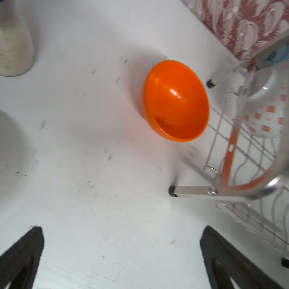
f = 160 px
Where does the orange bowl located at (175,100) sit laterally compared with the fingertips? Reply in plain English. Best guess: 9.3 centimetres right.
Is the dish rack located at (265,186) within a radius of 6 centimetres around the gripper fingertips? no
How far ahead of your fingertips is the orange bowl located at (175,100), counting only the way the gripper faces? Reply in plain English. Estimated 20.6 centimetres.
